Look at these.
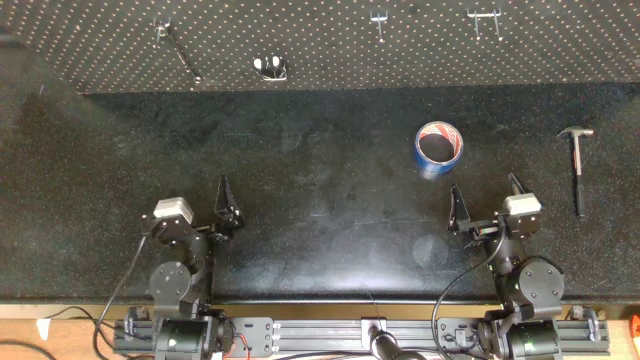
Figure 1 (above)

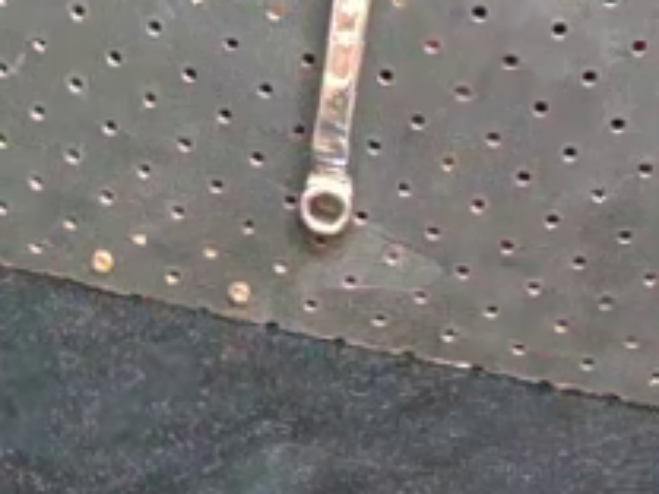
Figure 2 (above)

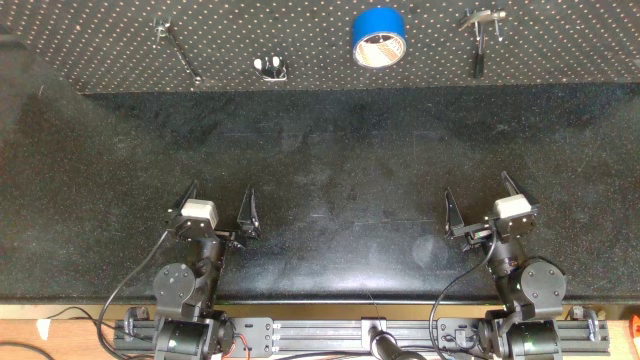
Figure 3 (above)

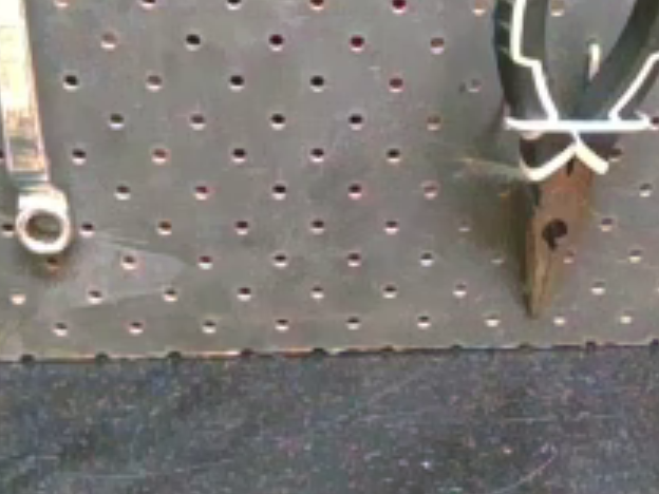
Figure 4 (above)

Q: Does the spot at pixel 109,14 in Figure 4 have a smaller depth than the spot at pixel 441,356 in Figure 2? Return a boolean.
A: true
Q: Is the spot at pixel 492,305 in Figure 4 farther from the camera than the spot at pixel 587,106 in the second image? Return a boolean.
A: true
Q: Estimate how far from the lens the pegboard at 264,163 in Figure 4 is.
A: 35.0 centimetres
